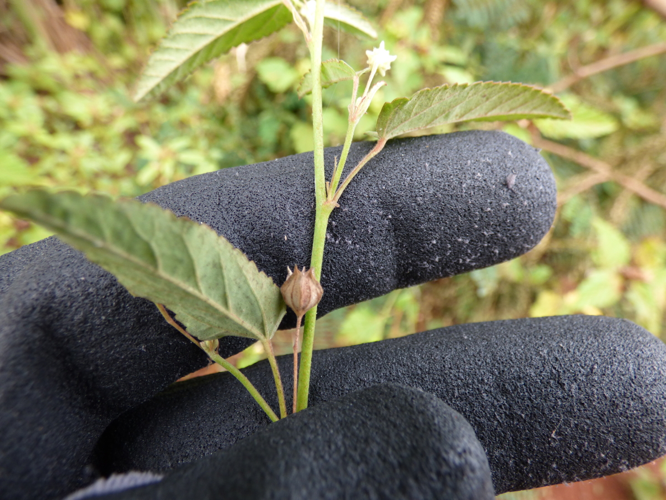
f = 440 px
> Please report the distance between the lens and the dried seed capsule seen at (301,290). (Unit: mm)
approx. 64 millimetres
> how far apart the leaf with toothed margin seen at (466,106) and the dried seed capsule seen at (301,290)
(Unit: mm)
approx. 43 millimetres
> please estimate depth for the plant stem seen at (312,311)
(Unit: mm)
approx. 70 millimetres
